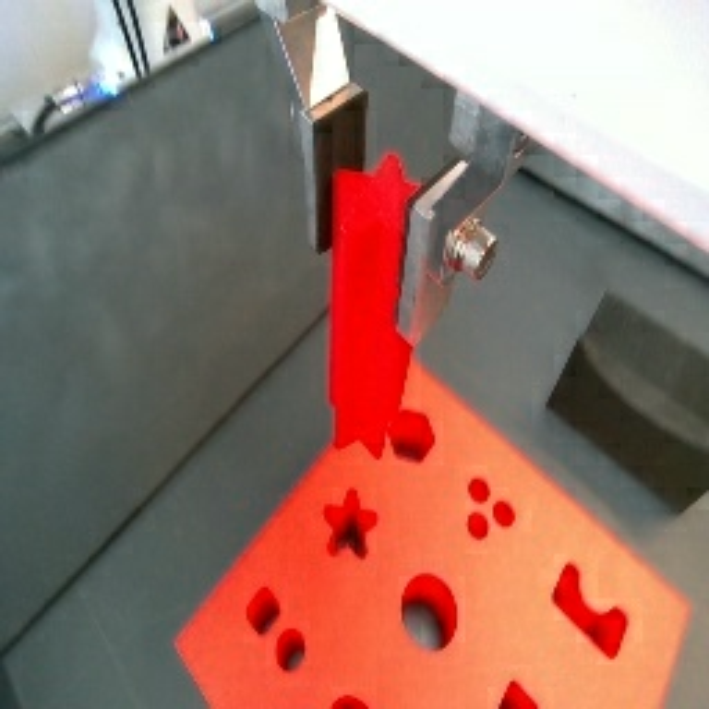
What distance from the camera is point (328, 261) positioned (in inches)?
17.65

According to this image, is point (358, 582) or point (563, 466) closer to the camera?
point (358, 582)

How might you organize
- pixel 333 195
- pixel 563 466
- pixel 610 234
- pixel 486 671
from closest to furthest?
pixel 333 195, pixel 486 671, pixel 563 466, pixel 610 234

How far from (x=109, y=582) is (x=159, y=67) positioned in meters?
0.326

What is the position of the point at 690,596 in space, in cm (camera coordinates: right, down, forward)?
(25.7, 13.4, 32.1)

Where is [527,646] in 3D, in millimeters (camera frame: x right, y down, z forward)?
(111, 132, 262)

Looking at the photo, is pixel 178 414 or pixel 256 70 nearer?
pixel 178 414

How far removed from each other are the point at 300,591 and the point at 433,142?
1.368 feet

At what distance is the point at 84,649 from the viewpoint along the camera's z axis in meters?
0.309

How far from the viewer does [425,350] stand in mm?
431

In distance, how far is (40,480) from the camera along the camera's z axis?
31.7cm

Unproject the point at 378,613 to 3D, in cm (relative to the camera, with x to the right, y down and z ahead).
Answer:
(2.0, 12.1, 27.2)

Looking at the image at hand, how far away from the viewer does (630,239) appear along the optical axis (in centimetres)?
50.2

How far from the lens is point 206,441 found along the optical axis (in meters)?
0.385

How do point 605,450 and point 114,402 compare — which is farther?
point 605,450

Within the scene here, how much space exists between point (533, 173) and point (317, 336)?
331mm

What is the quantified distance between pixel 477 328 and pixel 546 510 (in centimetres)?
17.5

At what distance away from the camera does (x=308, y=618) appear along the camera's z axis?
270 millimetres

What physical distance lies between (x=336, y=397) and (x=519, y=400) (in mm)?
265

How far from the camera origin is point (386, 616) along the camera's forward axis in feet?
0.888

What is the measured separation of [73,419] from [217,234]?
161 millimetres

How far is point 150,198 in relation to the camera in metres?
0.356

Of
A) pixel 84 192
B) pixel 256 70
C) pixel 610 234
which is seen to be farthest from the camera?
pixel 610 234
